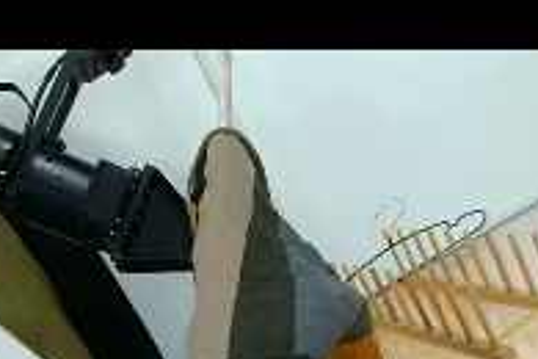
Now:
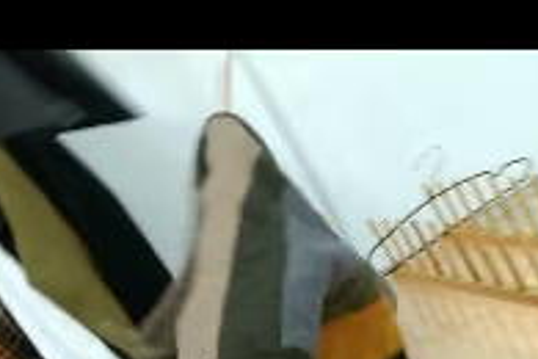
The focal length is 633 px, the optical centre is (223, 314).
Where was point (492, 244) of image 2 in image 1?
[444, 293]
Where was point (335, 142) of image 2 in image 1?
[298, 188]
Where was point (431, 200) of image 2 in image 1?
[391, 247]
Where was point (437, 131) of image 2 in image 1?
[395, 182]
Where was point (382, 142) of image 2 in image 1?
[342, 190]
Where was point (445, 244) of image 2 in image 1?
[400, 291]
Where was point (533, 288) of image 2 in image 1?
[480, 340]
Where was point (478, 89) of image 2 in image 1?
[434, 144]
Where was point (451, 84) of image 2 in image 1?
[408, 138]
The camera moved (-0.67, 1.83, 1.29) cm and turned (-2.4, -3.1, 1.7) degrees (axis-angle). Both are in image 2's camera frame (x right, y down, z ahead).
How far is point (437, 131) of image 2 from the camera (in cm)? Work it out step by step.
Same point in image 1: (395, 182)
Lens distortion: small
Corrected for the turn = (395, 182) rotated by (2.4, 3.1, -1.7) degrees = (430, 146)
Shift in y = 146 - 131 = 15 px
Pixels from centre = 146 - 314 = -168 px
Depth = (focal length * move down - pixels from centre * move ahead) / shift = (633 * 1.83 - (-168) * 1.29) / 15 = (1158.39 - (-216.72)) / 15 = 1375.11 / 15 = 91.7 cm
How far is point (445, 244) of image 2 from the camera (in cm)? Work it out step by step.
Same point in image 1: (400, 291)
Lens distortion: small
Corrected for the turn = (400, 291) rotated by (2.4, 3.1, -1.7) degrees = (437, 258)
Shift in y = 258 - 244 = 14 px
Pixels from centre = 258 - 314 = -56 px
Depth = (focal length * move down - pixels from centre * move ahead) / shift = (633 * 1.83 - (-56) * 1.29) / 14 = (1158.39 - (-72.24)) / 14 = 1230.63 / 14 = 87.9 cm
